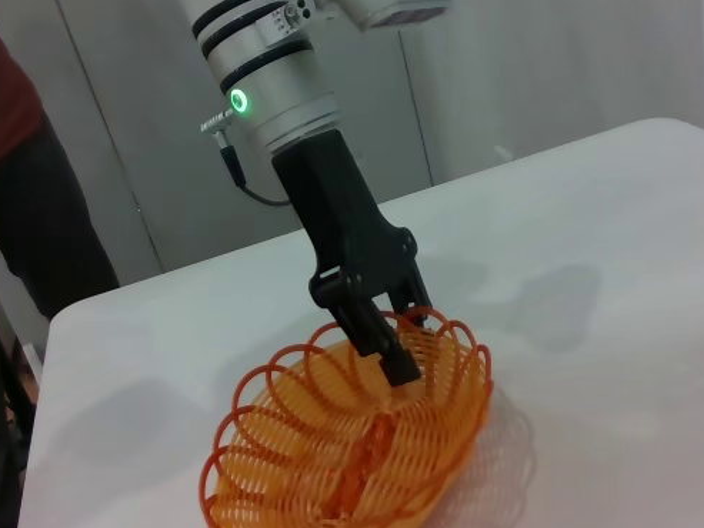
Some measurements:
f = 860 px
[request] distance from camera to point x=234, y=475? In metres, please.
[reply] It's roughly 0.471 m from the lens.
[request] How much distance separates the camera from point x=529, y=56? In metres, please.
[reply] It's 1.283 m away.
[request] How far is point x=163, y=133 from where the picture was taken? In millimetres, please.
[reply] About 2033 mm from the camera.
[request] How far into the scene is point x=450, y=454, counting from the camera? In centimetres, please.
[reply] It's 43.5 cm away.
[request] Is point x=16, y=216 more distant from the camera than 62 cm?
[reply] Yes
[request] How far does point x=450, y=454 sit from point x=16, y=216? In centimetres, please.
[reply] 106.7 cm or so.
